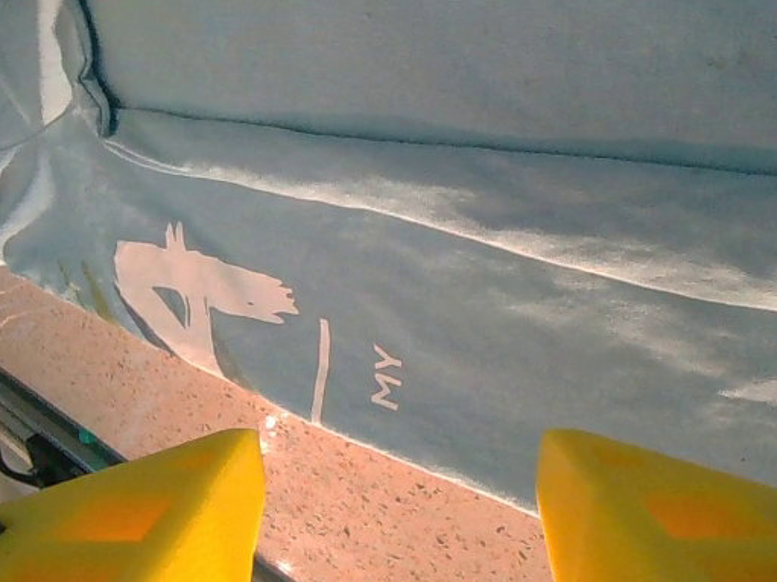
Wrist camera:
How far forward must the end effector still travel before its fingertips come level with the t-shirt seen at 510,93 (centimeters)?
roughly 9.6 cm

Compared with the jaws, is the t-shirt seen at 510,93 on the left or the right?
right

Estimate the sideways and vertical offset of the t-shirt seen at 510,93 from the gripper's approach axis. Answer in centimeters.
right 3.1 cm, up 3.5 cm

